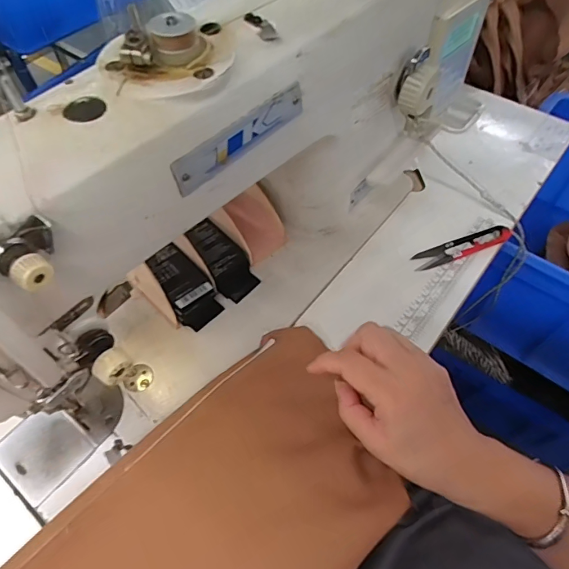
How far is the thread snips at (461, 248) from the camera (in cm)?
45.2
